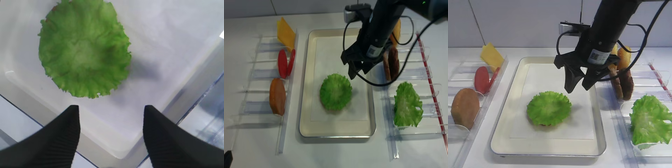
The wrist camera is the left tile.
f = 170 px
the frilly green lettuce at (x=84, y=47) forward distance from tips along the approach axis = 90 millimeters
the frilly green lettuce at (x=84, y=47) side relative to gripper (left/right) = left
